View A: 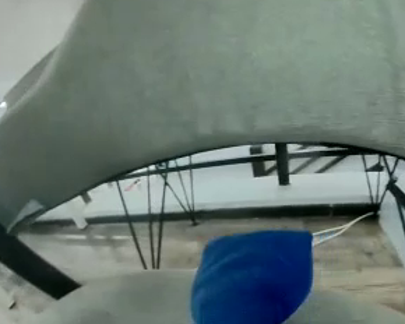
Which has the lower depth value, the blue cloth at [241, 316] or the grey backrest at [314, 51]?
the blue cloth
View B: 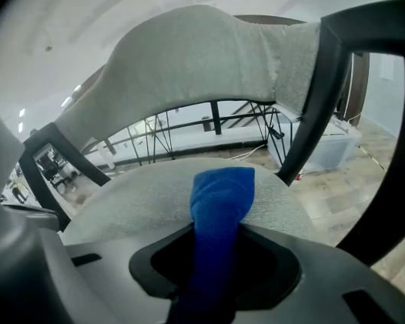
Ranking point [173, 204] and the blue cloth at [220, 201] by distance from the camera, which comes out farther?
point [173, 204]
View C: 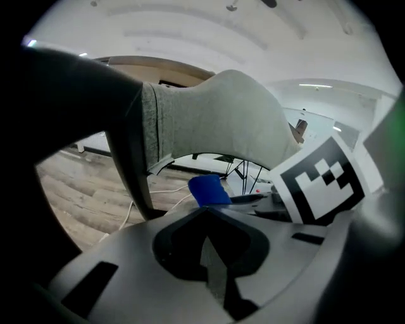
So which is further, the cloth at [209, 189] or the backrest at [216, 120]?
the backrest
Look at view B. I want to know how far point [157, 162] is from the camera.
116.9 centimetres
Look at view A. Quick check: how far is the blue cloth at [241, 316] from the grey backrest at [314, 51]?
19.1 centimetres
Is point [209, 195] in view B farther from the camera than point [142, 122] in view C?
yes
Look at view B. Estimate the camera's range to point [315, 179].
55.2 centimetres
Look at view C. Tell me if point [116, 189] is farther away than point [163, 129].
yes
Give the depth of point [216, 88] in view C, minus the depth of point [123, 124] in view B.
-9.2 centimetres
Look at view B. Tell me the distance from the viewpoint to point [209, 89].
22.7 centimetres
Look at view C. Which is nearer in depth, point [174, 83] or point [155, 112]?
point [155, 112]
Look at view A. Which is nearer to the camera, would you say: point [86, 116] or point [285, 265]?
point [285, 265]
